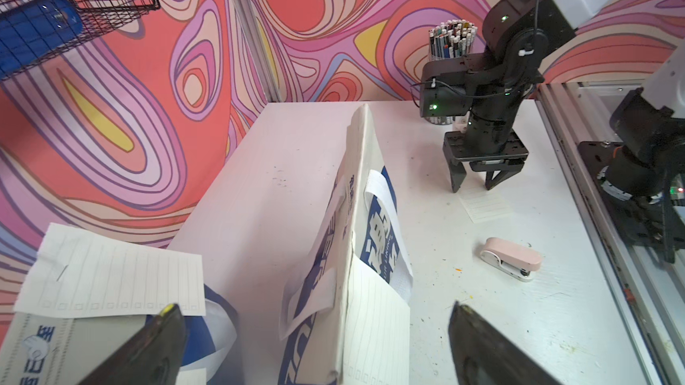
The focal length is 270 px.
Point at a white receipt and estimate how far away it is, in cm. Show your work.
Pixel: (92, 275)
Edges: (108, 315), (120, 241)
Size in the image = √((120 - 108)² + (315 - 241)²) = 75 px
Real size ≈ 6.6 cm
Distance from the camera = focal length · real size / size in the image = 270 · 6.6 / 75 = 23.8 cm
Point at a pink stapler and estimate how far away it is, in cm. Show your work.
Pixel: (503, 253)
Edges: (504, 271), (518, 244)
Size in the image = √((518 - 504)² + (271 - 244)²) = 30 px
Real size ≈ 4.3 cm
Distance from the camera = focal length · real size / size in the image = 270 · 4.3 / 30 = 38.7 cm
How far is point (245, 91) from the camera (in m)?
0.783
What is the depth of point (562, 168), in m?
0.479
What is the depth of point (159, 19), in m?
0.531
